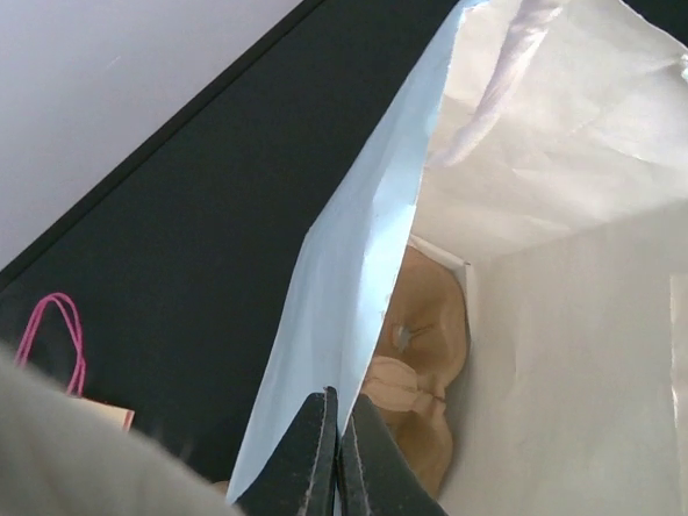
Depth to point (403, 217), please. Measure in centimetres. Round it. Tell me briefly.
The range from the camera to point (403, 217) is 9 centimeters.

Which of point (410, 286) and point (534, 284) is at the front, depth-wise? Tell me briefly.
Of the two, point (410, 286) and point (534, 284), the one nearest the camera is point (534, 284).

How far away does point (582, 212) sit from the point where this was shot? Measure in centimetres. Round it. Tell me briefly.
Along the camera's viewing axis, point (582, 212) is 20 centimeters out.

